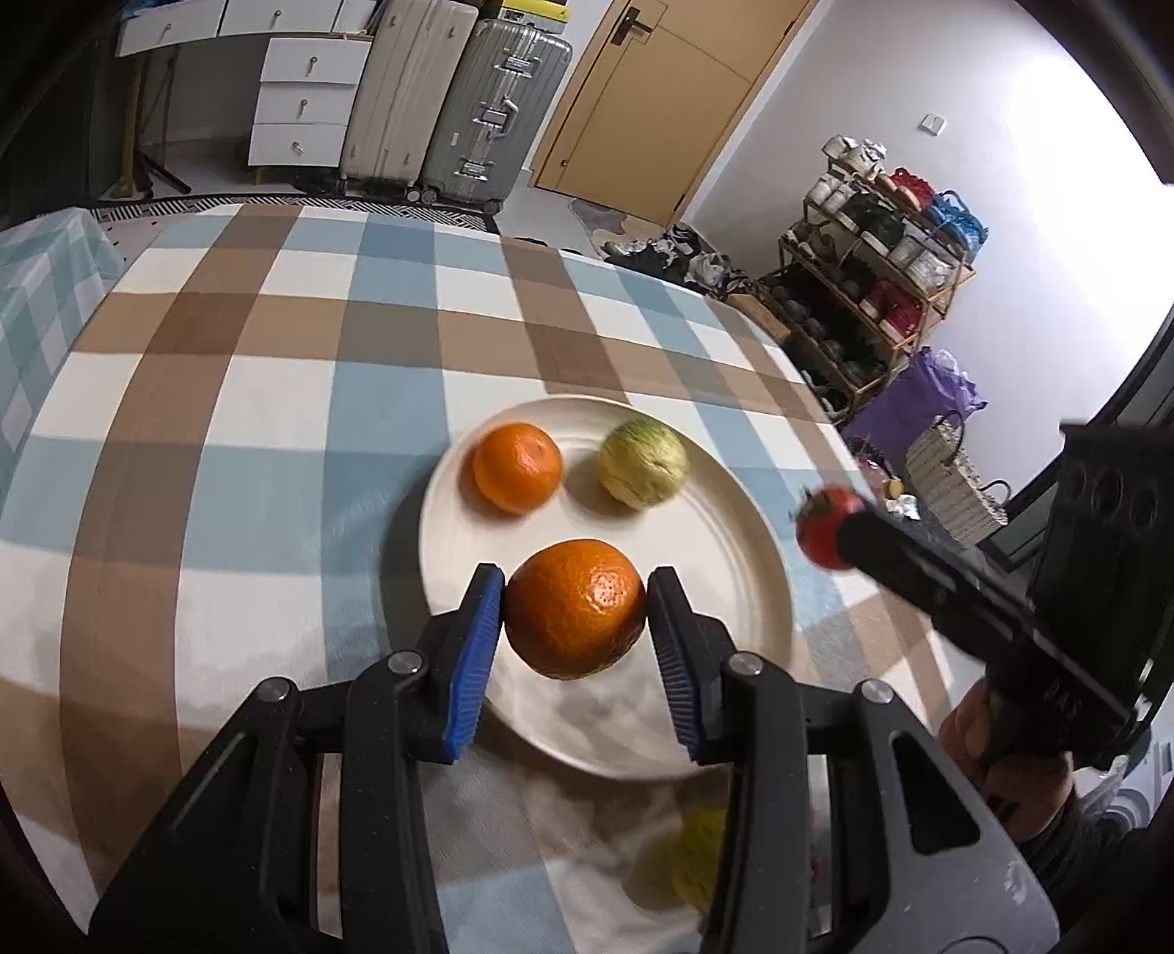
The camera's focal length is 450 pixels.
The actual distance between the yellow-green fruit at (643, 461) and the cream plate at (734, 543) is close to 0.091m.
The real-world distance between the round table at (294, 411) and the shoe rack at (881, 271) is approximately 1.806m.
The estimated width of the yellow-green fruit is 0.046m.
